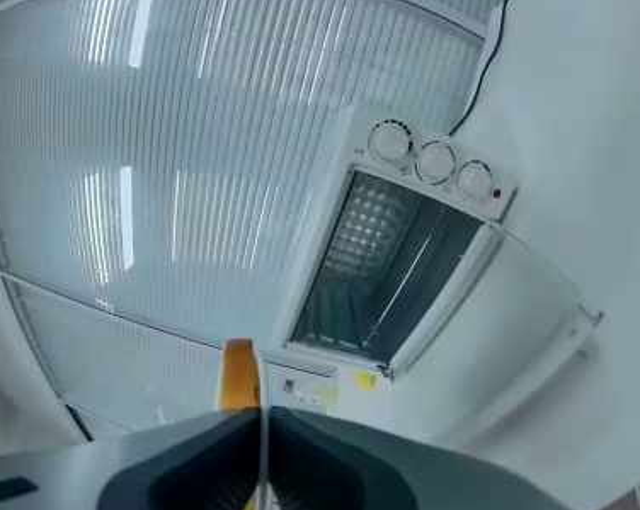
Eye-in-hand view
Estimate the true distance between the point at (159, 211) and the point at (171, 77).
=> 35.4 cm
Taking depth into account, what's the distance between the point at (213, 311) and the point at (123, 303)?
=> 36.6 cm
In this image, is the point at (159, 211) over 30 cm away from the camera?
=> Yes
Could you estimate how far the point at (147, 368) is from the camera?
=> 90.0 cm
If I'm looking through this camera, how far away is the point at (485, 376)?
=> 31.6 cm
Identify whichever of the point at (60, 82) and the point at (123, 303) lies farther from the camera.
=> The point at (123, 303)
